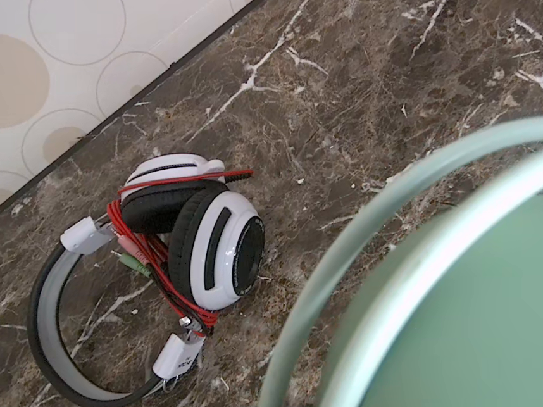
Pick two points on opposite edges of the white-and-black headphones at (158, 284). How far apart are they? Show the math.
True span ~ 15.5 cm
Opposite edges: (76, 223), (213, 325)
Span in the image = sqrt((213 - 76)**2 + (325 - 223)**2) = 171 px
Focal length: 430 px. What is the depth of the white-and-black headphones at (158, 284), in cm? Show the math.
Depth = focal length * true span / span in the image = 430 * 15.5 / 171 = 39.0 cm
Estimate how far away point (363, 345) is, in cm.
6.8
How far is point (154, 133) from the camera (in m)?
0.518
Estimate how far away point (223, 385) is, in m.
0.379
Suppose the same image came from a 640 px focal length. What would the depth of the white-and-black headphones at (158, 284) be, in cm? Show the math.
Depth = focal length * true span / span in the image = 640 * 15.5 / 171 = 58.0 cm
